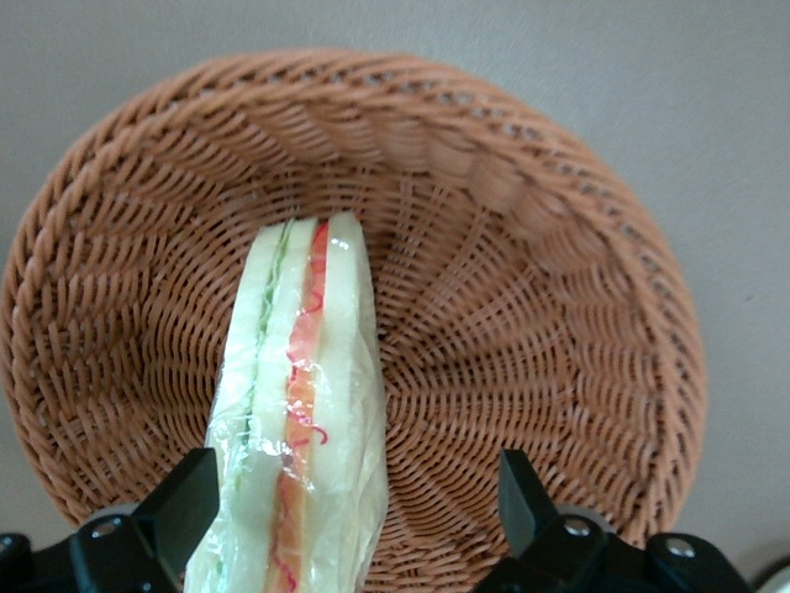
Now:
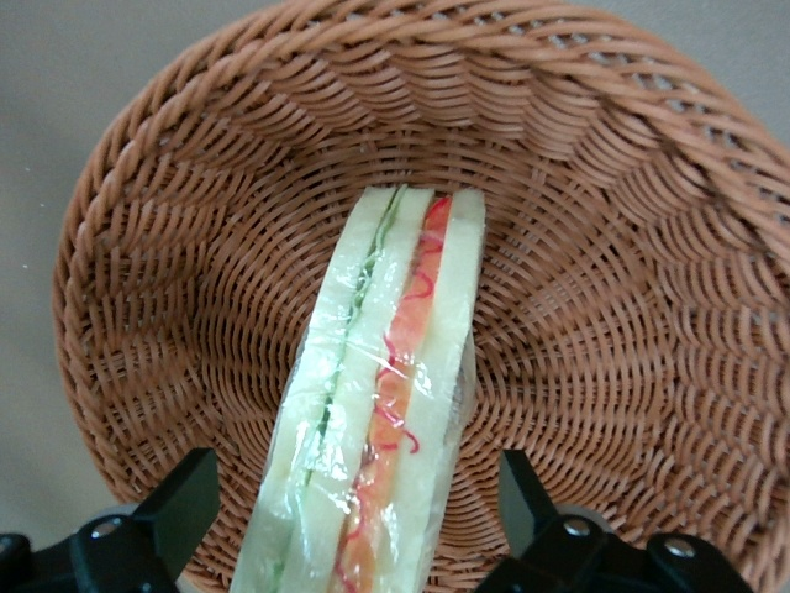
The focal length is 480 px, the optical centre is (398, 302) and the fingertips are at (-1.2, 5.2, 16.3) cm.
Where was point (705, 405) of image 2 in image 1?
[596, 356]
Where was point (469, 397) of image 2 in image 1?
[374, 388]
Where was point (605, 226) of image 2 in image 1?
[473, 220]
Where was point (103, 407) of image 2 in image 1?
[69, 471]
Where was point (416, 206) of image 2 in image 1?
[303, 235]
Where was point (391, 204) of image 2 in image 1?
[282, 237]
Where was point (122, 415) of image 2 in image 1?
[90, 476]
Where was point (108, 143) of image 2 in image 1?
[23, 236]
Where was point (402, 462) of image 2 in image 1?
[315, 453]
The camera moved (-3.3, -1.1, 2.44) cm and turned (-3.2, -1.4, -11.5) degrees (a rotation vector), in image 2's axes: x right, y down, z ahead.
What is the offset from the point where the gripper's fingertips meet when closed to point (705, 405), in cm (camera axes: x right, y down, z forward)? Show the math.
In image 1: (596, 356)
Lens distortion: small
Without the rotation = (596, 356) rotated by (3.2, 1.4, 11.5) degrees = (596, 369)
Disparity in x = 596 - 705 = -109 px
Pixels from centre = 596 - 398 = 198 px
Depth = (focal length · move right - pixels from centre · move ahead) / disparity = (480 · (-3.3) - 198 · 2.44) / (-109) = (-1584 - 483.12) / (-109) = -2067.12 / (-109) = 19.0 cm
Right of the camera = (x - centre x) · depth / focal length = (705 - 398) · 19.0 / 480 = 12.2 cm
Down from the camera = (y - centre y) · depth / focal length = (405 - 302) · 19.0 / 480 = 4.1 cm
From the fingertips = (right, down, depth) - fingertips = (12.2, 4.1, 19.0) - (-1.2, 5.2, 16.3) = (13.4, -1.1, 2.7) cm
Between the fingers? no
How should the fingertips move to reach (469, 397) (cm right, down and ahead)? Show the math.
In image 1: (374, 388)
Lens distortion: small
Without the rotation = (374, 388) rotated by (3.2, 1.4, 11.5) degrees = (372, 355)
Disparity in x = 372 - 469 = -97 px
Pixels from centre = 372 - 398 = -26 px
Depth = (focal length · move right - pixels from centre · move ahead) / disparity = (480 · (-3.3) - (-26) · 2.44) / (-97) = (-1584 - (-63.44)) / (-97) = -1520.56 / (-97) = 15.7 cm
Right of the camera = (x - centre x) · depth / focal length = (469 - 398) · 15.7 / 480 = 2.3 cm
Down from the camera = (y - centre y) · depth / focal length = (397 - 302) · 15.7 / 480 = 3.1 cm
From the fingertips = (right, down, depth) - fingertips = (2.3, 3.1, 15.7) - (-1.2, 5.2, 16.3) = (3.5, -2.1, -0.6) cm
Between the fingers? no
